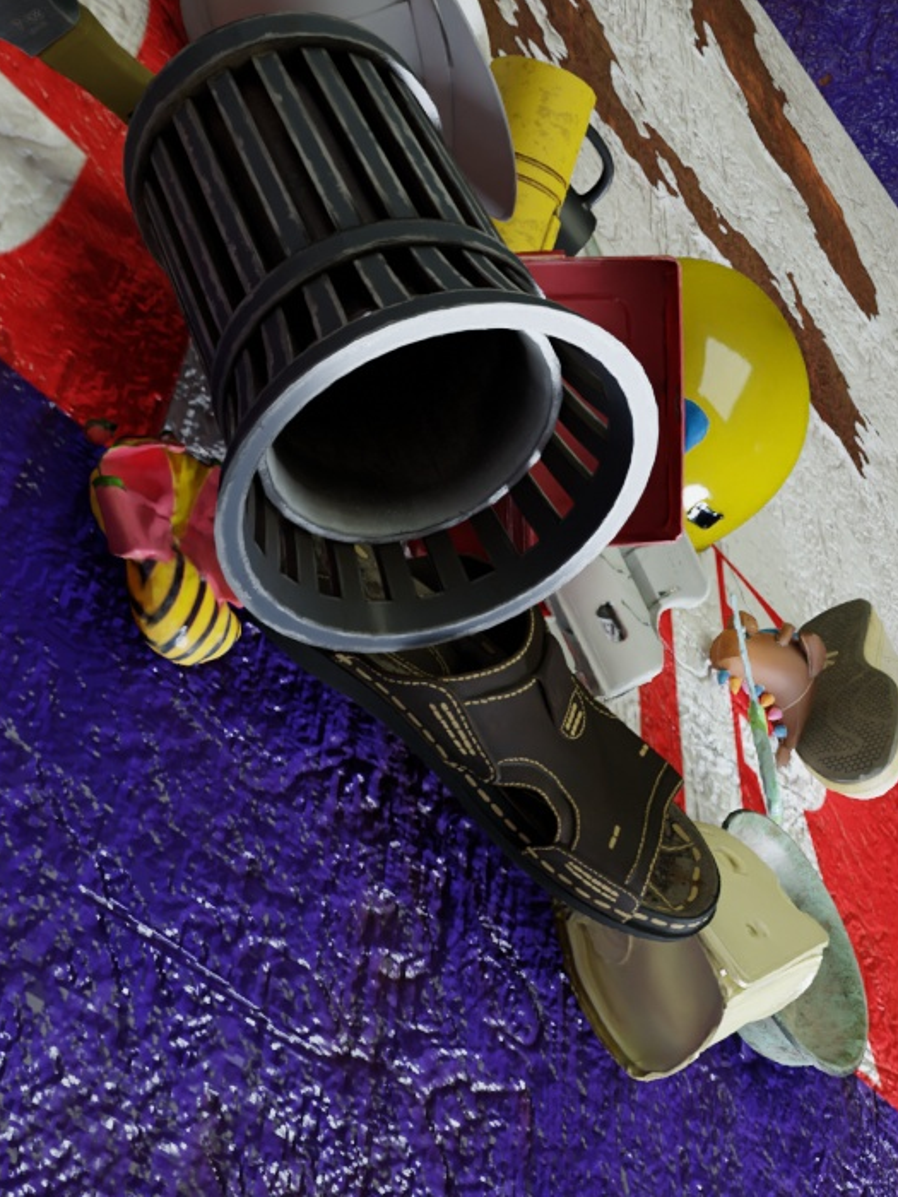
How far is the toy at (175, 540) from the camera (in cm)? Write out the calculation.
Opposite edges: (147, 441), (181, 666)
True size across the line of sight ≈ 8.8 cm
Size in the image = sqrt((181 - 147)^2 + (666 - 441)^2) = 228 px
Focal length ≈ 1570 px
Distance = focal length * true size / size in the image = 1570 * 8.8 / 228 = 60.6 cm
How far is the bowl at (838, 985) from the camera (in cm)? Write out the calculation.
Opposite edges: (769, 816), (791, 1066)
True size across the line of sight ≈ 14.3 cm
Size in the image = sqrt((791 - 769)^2 + (1066 - 816)^2) = 251 px
Distance = focal length * true size / size in the image = 1570 * 14.3 / 251 = 89.4 cm
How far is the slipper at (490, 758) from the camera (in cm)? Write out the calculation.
Opposite edges: (269, 632), (708, 919)
True size across the line of sight ≈ 22.7 cm
Size in the image = sqrt((708 - 269)^2 + (919 - 632)^2) = 524 px
Distance = focal length * true size / size in the image = 1570 * 22.7 / 524 = 68.0 cm
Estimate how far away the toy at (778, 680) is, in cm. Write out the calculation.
Opposite edges: (782, 622), (782, 765)
True size across the line of sight ≈ 10.0 cm
Size in the image = 765 - 622 = 143 px
Distance = focal length * true size / size in the image = 1570 * 10.0 / 143 = 109.8 cm
